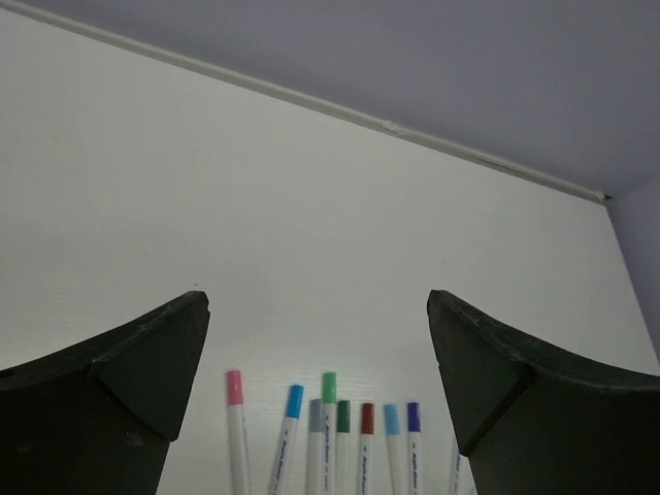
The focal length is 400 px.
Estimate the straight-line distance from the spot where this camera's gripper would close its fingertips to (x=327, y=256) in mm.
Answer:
315

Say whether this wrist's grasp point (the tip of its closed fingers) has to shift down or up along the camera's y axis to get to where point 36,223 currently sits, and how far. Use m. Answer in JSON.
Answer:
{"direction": "up", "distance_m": 0.042}

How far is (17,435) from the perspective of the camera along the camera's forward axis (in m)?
0.060

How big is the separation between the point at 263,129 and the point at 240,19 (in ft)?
0.400

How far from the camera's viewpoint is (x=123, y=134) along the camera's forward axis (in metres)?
0.410

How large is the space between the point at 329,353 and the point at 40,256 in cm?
27.6

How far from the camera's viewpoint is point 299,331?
0.415m

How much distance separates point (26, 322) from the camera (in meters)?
0.316

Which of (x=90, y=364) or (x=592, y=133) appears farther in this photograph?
(x=592, y=133)

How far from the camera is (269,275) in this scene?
1.391 ft

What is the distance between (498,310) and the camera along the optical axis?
0.554 meters

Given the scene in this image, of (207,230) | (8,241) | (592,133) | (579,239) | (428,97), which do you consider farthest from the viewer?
(579,239)

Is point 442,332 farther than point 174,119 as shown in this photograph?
No

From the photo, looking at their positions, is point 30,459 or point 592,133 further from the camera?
point 592,133

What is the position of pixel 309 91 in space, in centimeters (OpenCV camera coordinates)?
(-3.1, -22.1, 55.0)

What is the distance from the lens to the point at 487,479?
0.095m

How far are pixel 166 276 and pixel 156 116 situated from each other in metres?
0.184

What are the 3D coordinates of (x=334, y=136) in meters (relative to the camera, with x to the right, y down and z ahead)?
(0.002, -0.156, 0.542)

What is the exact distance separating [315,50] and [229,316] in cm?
33.5

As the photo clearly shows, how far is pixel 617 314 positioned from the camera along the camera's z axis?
0.676 metres

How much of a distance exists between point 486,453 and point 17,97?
48.0 cm

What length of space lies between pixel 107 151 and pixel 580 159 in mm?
740

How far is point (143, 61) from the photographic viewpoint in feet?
1.487

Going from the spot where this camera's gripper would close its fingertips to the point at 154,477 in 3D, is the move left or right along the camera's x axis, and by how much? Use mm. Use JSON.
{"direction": "left", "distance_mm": 41}

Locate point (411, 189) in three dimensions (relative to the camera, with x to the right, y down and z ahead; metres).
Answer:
(0.111, -0.090, 0.569)

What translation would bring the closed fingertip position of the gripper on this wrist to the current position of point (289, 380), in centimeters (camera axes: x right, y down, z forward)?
(-3.7, 10.7, 24.2)

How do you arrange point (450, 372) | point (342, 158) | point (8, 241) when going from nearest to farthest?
point (450, 372), point (8, 241), point (342, 158)
